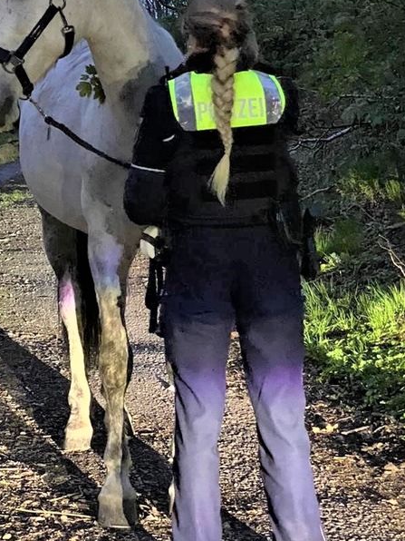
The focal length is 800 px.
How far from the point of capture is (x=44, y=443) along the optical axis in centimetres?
430

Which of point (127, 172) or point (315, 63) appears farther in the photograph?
point (315, 63)

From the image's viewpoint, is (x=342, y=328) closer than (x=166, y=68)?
No

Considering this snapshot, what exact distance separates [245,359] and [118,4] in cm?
156

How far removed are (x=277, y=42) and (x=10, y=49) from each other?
12807 mm

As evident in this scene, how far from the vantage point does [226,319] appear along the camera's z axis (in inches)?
111

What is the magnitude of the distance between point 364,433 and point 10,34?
111 inches

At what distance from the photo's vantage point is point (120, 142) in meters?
3.39

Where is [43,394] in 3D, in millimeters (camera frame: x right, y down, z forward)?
(-999, 774, 5000)

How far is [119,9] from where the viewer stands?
326cm

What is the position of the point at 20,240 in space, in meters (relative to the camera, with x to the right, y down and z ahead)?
(-2.20, -0.37, 9.47)

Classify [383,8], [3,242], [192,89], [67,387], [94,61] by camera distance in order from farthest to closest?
1. [3,242]
2. [383,8]
3. [67,387]
4. [94,61]
5. [192,89]

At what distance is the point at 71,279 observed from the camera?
15.3ft

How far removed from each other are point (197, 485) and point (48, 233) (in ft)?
7.75

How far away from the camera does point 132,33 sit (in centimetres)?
331

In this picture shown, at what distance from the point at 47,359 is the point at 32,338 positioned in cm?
49

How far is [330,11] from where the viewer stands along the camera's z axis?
790 cm

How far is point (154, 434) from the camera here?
4500 mm

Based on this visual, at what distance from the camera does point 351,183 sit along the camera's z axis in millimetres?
8064

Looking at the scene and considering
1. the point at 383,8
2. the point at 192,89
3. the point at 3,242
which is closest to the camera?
the point at 192,89

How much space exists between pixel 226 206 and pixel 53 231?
2.27 m

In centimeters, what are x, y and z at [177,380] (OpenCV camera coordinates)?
(-9, 39, 288)
